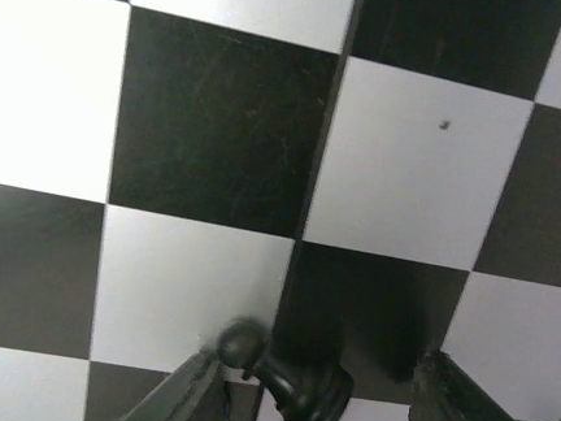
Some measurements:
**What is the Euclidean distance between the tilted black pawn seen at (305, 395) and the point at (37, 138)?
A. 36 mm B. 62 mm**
B. 62 mm

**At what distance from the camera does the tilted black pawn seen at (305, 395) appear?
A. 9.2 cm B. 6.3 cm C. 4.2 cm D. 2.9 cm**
A. 9.2 cm

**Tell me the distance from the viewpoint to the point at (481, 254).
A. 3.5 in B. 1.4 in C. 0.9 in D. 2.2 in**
A. 3.5 in

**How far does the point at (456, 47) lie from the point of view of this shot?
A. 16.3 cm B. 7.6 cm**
B. 7.6 cm

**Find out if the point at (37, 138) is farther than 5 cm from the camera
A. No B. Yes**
B. Yes

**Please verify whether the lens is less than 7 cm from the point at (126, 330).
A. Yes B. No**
B. No

